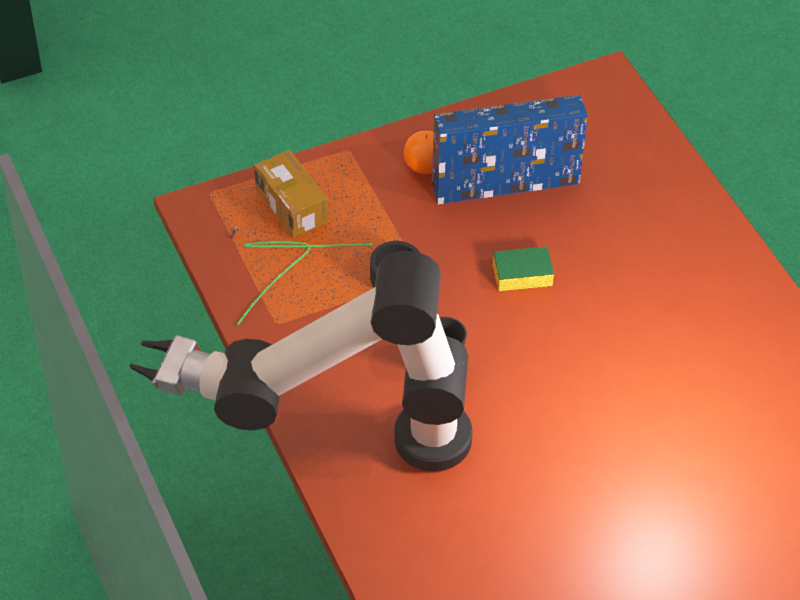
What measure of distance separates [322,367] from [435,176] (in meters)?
0.685

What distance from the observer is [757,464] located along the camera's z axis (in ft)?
10.833

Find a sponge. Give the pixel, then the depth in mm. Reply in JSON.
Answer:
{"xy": [523, 268], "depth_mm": 3521}

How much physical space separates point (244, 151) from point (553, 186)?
1.489 m

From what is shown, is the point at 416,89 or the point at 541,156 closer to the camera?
the point at 541,156

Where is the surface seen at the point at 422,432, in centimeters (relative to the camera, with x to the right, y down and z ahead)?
(3.7, 21.8, 325.3)

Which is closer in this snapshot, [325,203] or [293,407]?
[293,407]

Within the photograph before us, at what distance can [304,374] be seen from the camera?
10.107 feet

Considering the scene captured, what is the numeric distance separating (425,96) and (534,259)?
1677mm

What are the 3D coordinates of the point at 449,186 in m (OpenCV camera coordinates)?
(0.091, -0.209, 3.634)

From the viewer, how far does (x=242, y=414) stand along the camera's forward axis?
3.110 meters

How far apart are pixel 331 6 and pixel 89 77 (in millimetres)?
687

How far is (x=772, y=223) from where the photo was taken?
486.9cm

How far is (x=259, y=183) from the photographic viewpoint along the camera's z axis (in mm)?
3649

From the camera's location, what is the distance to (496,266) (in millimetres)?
3526

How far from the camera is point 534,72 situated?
5199mm

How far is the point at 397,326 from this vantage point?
3010 millimetres

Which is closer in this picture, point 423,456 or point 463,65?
point 423,456
